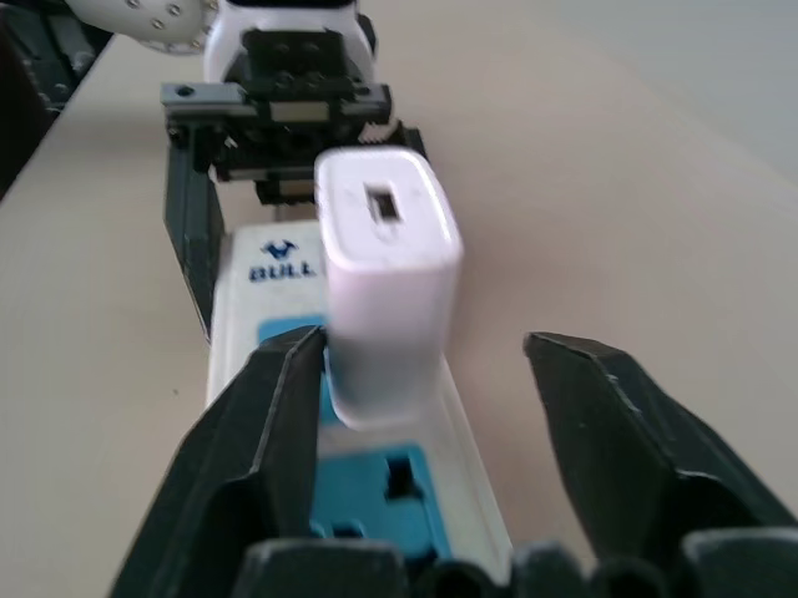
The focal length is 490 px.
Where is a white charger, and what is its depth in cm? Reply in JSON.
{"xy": [392, 242], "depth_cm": 9.0}
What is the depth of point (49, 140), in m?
0.270
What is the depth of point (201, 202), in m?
0.162
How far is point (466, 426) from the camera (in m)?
0.117
